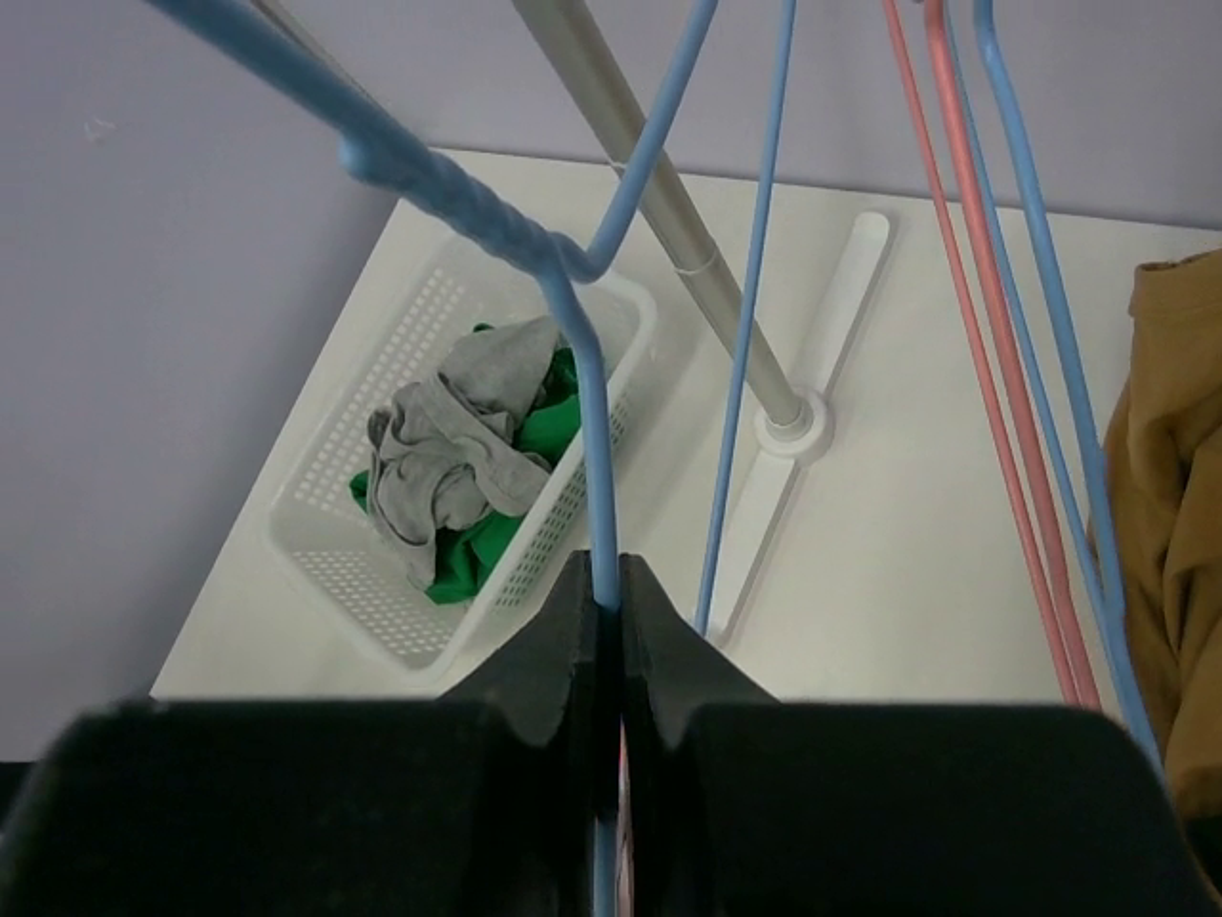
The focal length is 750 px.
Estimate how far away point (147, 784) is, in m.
0.03
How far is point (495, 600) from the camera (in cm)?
53.6
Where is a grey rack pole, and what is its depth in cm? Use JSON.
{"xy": [613, 125], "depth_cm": 27.7}
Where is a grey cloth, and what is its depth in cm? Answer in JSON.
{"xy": [447, 467], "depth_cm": 57.3}
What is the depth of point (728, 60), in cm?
54.7
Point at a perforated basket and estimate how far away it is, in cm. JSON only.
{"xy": [350, 574], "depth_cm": 66.2}
